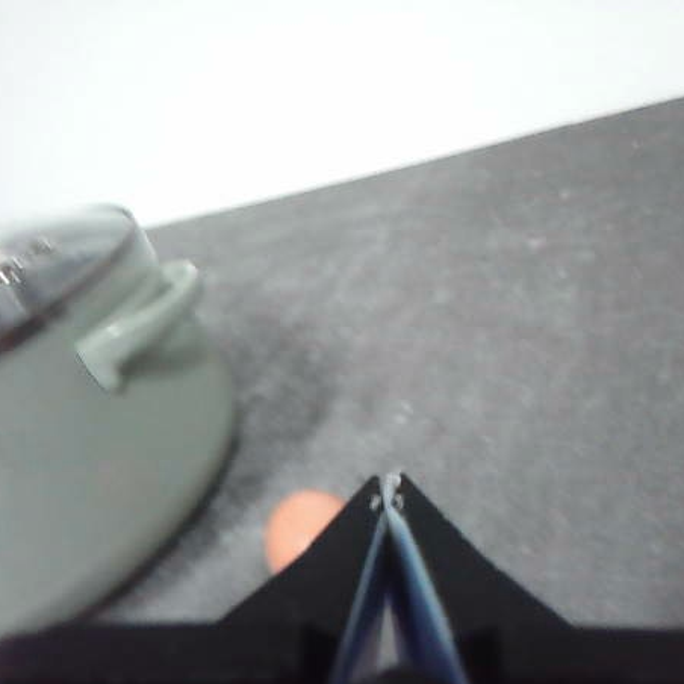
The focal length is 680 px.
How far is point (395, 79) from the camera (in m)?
0.744
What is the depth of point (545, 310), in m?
0.432
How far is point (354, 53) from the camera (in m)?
0.739
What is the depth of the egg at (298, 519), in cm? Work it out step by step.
Physical size ≈ 3.6 cm
Edges: (265, 553), (326, 492)
Apparent size = √((326 − 265)² + (553 − 492)²) = 86 px
Depth = focal length × physical size / apparent size = 680 × 3.6 / 86 = 28.5 cm
